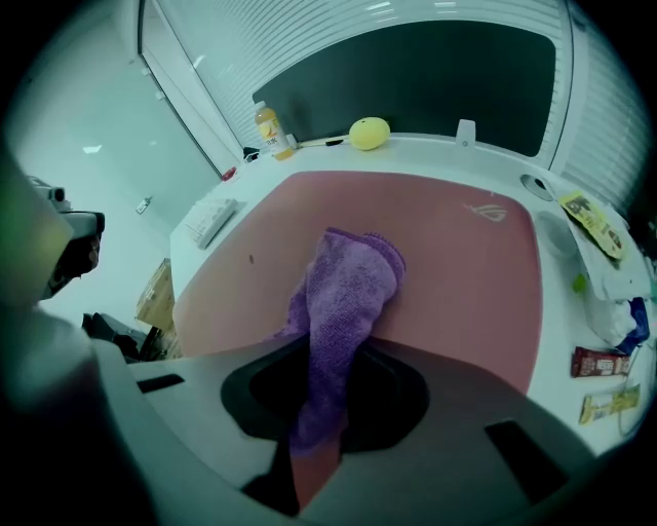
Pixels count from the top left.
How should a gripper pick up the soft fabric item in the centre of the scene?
Pinch a raised fold and lift gently
From the camera's viewpoint, is the purple terry cloth at (347, 288) closer in than point (269, 147)?
Yes.
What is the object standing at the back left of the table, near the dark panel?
A bottle with yellowish contents
Judge whether point (270, 140) lies more than 90 centimeters away from the camera.
No.
Distance between the purple terry cloth at (347, 288) and point (269, 147) please
Round it.
54 centimeters.
Find how much deeper point (437, 165) is than point (382, 299) in this image. Round it.
10 centimeters.
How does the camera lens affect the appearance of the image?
The wide-angle lens curves straight lines and leaves the corners dark.
